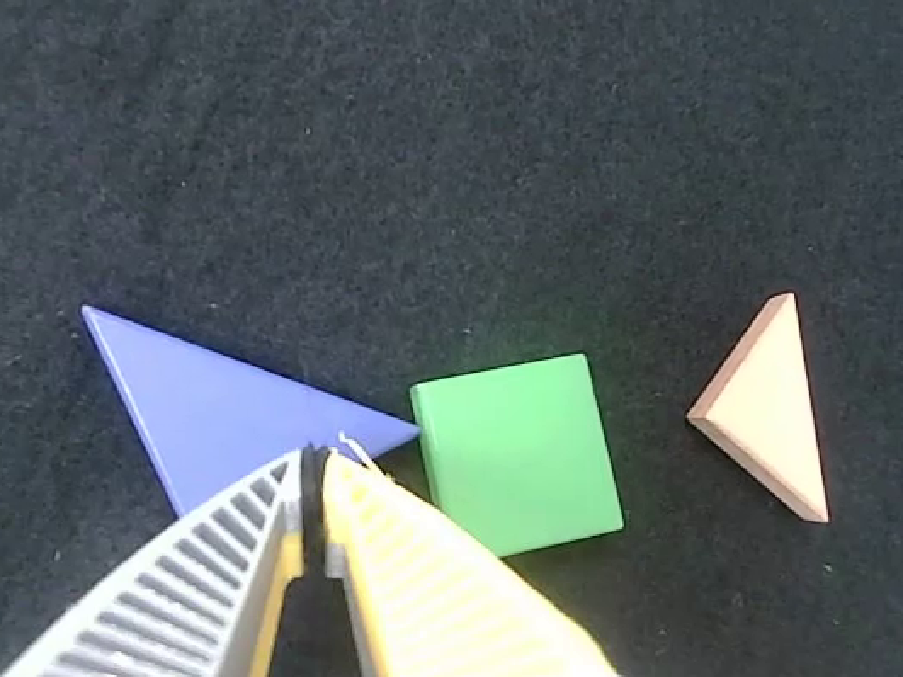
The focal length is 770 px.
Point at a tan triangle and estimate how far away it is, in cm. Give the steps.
Location: (755, 412)
Edges: (692, 425), (811, 406)
Apparent span = sqrt((811 - 692)^2 + (425 - 406)^2) = 121 px
True span ≈ 2.5 cm
Depth = focal length * true span / apparent span = 770 * 2.5 / 121 = 15.9 cm
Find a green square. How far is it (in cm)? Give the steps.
Location: (514, 446)
Edges: (498, 370), (536, 548)
Apparent span = sqrt((536 - 498)^2 + (548 - 370)^2) = 182 px
True span ≈ 3.4 cm
Depth = focal length * true span / apparent span = 770 * 3.4 / 182 = 14.4 cm
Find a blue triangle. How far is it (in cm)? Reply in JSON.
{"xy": [211, 415], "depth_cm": 14.0}
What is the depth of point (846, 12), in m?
0.183
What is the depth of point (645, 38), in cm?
17.4
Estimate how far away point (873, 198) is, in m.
0.179
